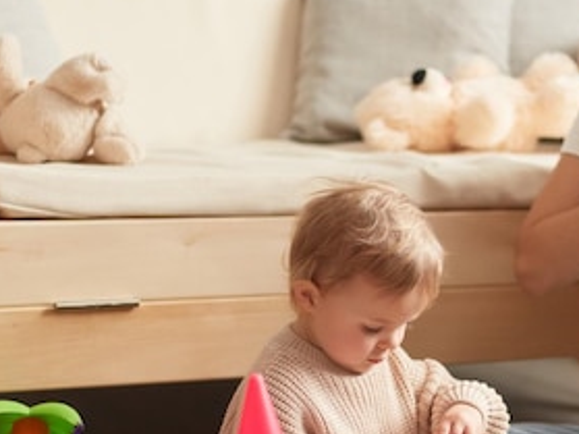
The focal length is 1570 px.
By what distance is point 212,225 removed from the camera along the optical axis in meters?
1.93

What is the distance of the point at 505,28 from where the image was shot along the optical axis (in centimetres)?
264

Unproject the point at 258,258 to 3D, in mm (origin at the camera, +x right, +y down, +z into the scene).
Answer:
(-39, 52, 1956)

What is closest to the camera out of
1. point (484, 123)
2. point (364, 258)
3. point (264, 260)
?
point (364, 258)

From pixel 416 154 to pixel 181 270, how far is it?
0.48 metres

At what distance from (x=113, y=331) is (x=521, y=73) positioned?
1033 mm

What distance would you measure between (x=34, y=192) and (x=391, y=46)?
0.92 m

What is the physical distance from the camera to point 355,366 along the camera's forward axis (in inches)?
61.6

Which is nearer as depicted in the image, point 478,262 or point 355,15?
point 478,262

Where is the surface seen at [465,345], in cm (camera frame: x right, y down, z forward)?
(24, 17, 209)

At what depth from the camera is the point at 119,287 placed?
1.88 m

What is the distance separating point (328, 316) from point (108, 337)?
1.41 feet

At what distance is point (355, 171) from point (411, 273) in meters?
0.61

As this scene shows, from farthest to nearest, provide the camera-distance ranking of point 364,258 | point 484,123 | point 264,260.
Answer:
point 484,123 > point 264,260 > point 364,258

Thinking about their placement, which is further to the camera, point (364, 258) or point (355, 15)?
point (355, 15)

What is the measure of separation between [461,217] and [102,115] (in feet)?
1.60

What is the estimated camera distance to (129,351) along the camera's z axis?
189 centimetres

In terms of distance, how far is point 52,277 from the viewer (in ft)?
6.05

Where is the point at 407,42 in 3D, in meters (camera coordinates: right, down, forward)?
(0.20, -0.29, 2.59)

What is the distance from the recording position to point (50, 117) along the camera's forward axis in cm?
200

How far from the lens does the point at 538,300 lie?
83.7 inches

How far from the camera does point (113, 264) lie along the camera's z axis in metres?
1.87

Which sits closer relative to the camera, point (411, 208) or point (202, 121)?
point (411, 208)
